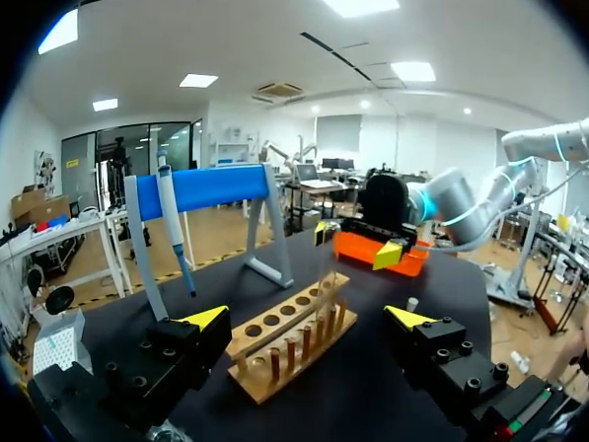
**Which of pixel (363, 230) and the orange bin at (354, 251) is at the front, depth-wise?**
pixel (363, 230)

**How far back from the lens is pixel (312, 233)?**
about 0.81m

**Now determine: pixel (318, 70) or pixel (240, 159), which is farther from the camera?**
pixel (240, 159)

